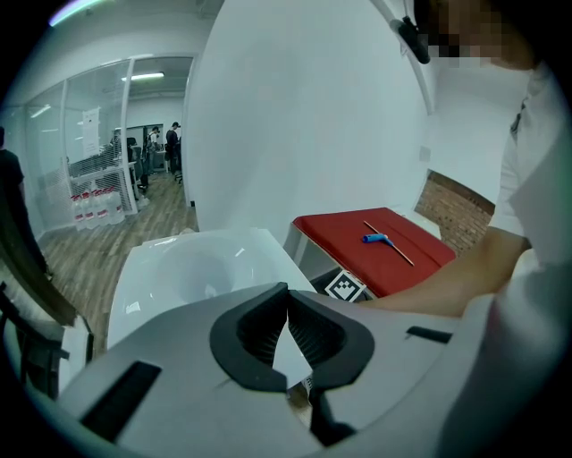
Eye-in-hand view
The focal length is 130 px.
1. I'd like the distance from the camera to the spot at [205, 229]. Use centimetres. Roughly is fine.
Maybe 41 cm.
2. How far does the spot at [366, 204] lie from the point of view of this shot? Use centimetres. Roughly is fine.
The depth is 92 cm.
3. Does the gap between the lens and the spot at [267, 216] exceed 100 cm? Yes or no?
No
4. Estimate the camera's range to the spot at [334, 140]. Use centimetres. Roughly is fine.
Approximately 49 cm.
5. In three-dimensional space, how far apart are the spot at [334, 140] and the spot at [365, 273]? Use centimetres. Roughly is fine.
They're about 52 cm apart.
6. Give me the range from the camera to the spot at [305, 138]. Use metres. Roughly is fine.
It's roughly 0.43 m from the lens.
